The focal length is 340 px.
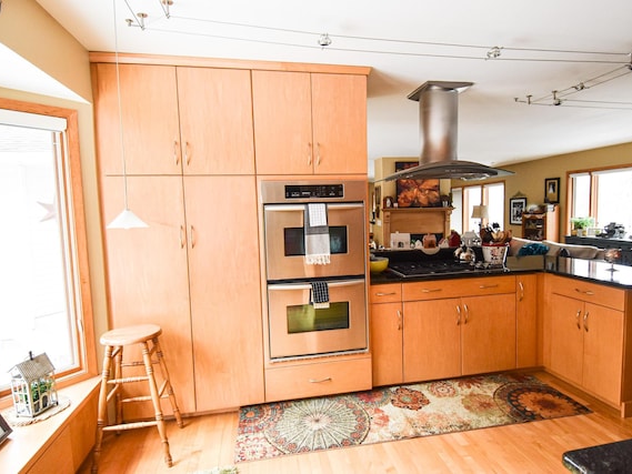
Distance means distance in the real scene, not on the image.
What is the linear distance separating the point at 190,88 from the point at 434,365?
2678mm

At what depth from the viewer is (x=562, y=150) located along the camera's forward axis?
618 centimetres

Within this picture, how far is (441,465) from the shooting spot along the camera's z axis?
188cm

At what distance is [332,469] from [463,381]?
1377 mm

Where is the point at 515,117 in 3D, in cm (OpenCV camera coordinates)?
(230, -138, 385)

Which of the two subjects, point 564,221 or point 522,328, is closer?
point 522,328

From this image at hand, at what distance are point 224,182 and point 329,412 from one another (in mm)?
1748

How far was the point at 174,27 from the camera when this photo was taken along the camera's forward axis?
75.1 inches

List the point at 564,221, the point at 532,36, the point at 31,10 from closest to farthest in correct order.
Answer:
the point at 31,10
the point at 532,36
the point at 564,221

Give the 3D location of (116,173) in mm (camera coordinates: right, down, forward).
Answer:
(-1274, -404, 2238)

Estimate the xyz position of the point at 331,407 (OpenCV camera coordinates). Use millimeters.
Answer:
(114, 1224, 2446)

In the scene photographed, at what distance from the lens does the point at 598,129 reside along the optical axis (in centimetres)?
448

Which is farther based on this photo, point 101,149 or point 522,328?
point 522,328

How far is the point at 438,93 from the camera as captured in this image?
9.31ft

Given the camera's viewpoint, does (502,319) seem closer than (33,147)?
No

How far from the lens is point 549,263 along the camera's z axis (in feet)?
9.73

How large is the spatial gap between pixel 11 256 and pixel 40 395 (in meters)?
0.75

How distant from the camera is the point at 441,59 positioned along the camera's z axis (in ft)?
7.71

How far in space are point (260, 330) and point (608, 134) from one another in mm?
5671

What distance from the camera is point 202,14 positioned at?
1803 millimetres

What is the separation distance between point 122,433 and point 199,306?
36.8 inches

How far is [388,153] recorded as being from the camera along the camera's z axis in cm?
662

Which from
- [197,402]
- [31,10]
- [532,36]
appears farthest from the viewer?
[197,402]
